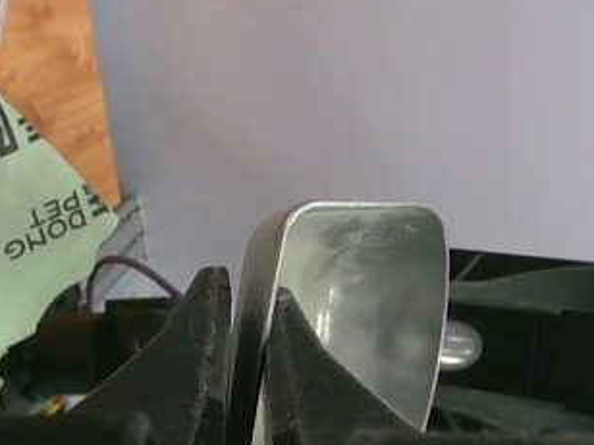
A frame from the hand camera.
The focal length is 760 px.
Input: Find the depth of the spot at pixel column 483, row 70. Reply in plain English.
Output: Close to 775 mm.
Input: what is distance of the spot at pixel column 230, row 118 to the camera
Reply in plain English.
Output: The depth is 813 mm.
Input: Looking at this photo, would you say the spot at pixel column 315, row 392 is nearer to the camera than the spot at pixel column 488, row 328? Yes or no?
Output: yes
